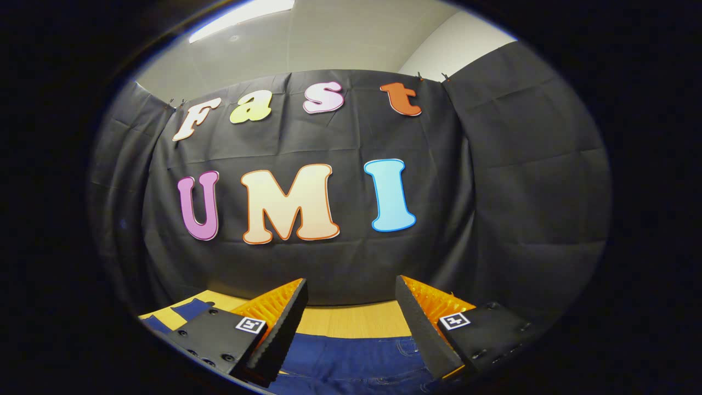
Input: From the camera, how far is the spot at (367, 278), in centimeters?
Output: Seen from the camera, the spot at (367, 278) lies at a depth of 69.4 cm.
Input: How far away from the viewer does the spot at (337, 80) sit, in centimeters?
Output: The distance between the lens and the spot at (337, 80) is 84.4 cm.
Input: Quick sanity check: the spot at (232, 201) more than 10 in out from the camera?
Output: Yes.
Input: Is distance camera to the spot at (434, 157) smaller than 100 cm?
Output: Yes.
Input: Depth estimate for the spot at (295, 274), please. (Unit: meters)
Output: The distance from the camera to the spot at (295, 274) is 0.670 m.
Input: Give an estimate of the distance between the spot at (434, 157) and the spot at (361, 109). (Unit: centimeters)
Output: The 3D distance between the spot at (434, 157) and the spot at (361, 109) comes to 47.6 cm.
